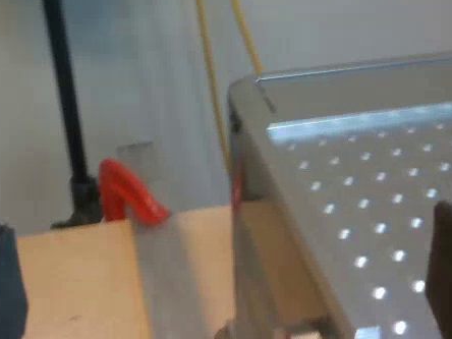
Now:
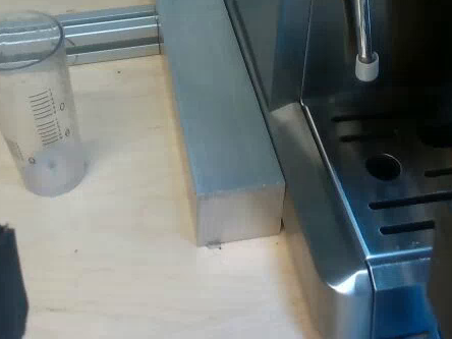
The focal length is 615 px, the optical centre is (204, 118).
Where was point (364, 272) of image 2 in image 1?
out of view
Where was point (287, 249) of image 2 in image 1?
out of view
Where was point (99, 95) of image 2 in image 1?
out of view
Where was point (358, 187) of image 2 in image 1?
out of view
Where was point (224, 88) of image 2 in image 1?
out of view
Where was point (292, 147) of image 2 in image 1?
out of view
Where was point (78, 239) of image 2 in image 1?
out of view
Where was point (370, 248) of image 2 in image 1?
out of view
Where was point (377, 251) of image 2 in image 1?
out of view
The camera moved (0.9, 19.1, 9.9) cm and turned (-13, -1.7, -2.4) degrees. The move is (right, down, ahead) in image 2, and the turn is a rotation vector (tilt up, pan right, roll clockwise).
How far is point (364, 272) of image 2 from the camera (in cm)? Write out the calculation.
In image 1: out of view, so can't triangulate
Depth by eye ≈ 29.1 cm
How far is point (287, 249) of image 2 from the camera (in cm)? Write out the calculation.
In image 1: out of view, so can't triangulate
Depth by eye ≈ 36.1 cm
